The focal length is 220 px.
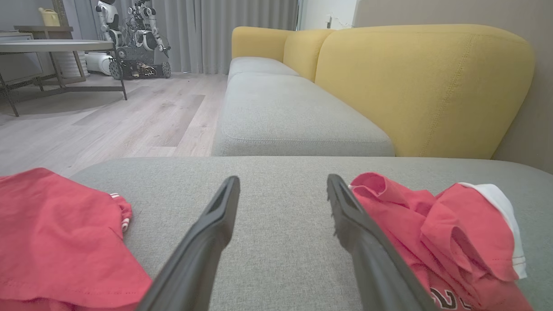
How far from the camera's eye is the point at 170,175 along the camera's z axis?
364 millimetres

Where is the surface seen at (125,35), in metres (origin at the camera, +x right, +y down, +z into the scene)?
(-1.955, -1.568, 2.890)

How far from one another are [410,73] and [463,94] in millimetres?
175

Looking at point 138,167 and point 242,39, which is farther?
point 242,39

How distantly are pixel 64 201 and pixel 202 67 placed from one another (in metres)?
3.673

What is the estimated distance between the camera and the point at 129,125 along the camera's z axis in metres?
1.470

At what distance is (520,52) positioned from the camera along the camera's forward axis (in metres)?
0.551

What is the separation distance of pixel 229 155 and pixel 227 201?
54.1cm

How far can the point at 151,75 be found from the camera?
2879mm

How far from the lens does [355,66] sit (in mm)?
1044

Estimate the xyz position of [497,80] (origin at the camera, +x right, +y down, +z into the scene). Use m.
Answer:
(0.599, -0.205, 0.563)

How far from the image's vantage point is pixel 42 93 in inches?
69.36

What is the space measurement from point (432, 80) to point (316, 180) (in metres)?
0.526

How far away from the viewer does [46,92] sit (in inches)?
69.01

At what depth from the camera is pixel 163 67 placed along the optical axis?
295.3cm

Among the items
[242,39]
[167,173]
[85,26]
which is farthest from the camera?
[85,26]

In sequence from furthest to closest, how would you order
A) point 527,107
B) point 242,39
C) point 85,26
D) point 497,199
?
point 85,26, point 242,39, point 527,107, point 497,199

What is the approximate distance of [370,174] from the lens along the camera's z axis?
0.199m

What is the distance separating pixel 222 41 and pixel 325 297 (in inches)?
148.88

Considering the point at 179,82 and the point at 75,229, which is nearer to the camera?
the point at 75,229

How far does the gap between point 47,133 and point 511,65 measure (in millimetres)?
2118

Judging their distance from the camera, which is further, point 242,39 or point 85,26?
point 85,26

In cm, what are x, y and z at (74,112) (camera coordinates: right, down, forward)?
(-148.4, -31.6, 161.2)
